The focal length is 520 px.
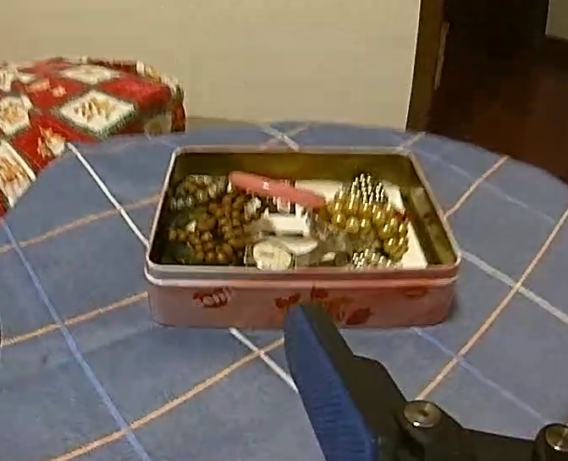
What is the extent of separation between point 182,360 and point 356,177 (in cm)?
22.4

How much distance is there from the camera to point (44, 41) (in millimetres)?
1537

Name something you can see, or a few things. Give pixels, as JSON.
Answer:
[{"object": "tin", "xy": [299, 294]}, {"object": "pink oval bangle", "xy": [275, 185]}]

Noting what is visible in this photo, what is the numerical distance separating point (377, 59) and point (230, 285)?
1.33 meters

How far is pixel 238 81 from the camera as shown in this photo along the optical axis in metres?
1.57

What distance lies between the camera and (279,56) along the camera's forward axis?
150.7 centimetres

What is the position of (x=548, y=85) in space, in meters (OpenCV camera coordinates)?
(1.537, -0.735, 2.593)

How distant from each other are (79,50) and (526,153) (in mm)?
1687

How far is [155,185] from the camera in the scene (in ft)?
1.45

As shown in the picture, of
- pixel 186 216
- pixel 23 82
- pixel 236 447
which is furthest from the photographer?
pixel 23 82

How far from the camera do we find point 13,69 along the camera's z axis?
67.1 centimetres

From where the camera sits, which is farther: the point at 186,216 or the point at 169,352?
the point at 186,216

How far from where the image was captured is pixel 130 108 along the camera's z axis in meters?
0.59

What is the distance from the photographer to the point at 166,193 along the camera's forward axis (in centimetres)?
36.3

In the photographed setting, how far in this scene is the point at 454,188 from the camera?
46.2cm

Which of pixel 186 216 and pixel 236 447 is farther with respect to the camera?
pixel 186 216

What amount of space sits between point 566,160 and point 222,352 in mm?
1964

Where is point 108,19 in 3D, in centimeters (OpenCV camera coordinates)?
(-53.2, -66.6, 147.7)
